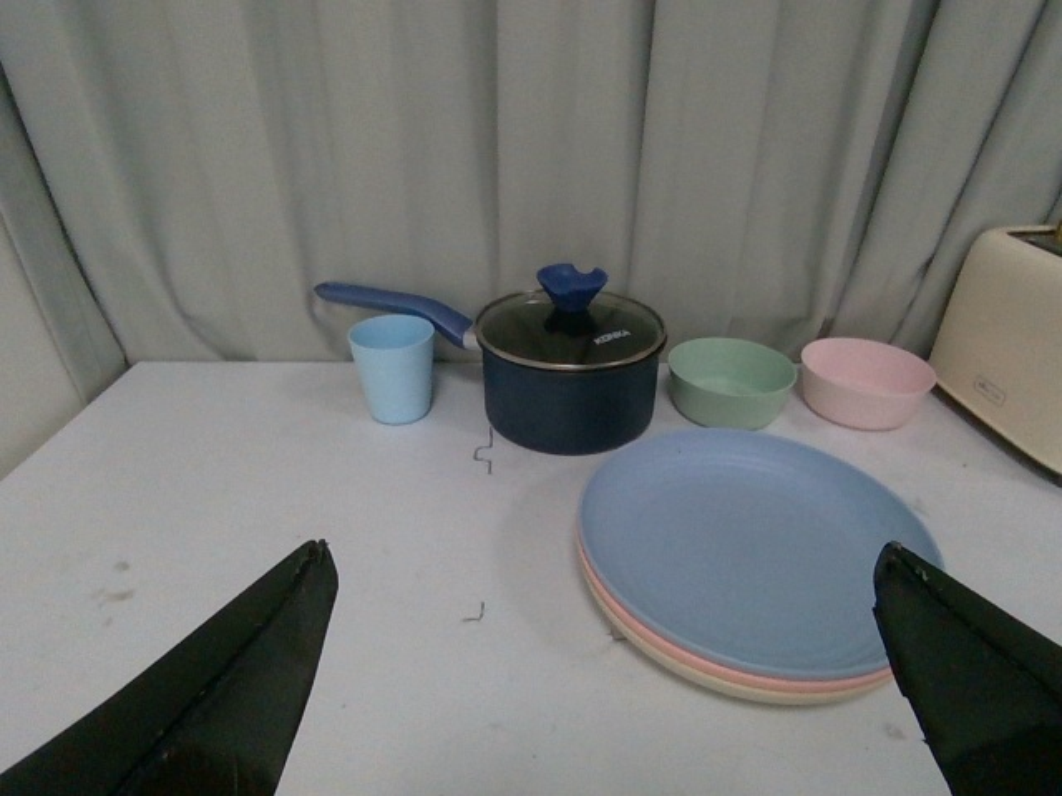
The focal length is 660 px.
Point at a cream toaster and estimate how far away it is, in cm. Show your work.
Location: (998, 349)
Edges: (995, 229), (995, 431)
Apparent span = 431 - 229 = 202 px
Actual span ≈ 18.7 cm
Distance from the camera = focal length * actual span / apparent span = 660 * 18.7 / 202 = 61.1 cm
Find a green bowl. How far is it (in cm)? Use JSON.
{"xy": [727, 373], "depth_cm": 67.5}
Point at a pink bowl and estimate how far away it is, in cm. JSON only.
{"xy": [886, 372], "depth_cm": 66.3}
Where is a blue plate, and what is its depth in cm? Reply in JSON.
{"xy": [739, 539], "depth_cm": 46.5}
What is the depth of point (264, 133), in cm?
56.1
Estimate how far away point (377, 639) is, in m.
0.40
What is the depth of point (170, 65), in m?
0.54
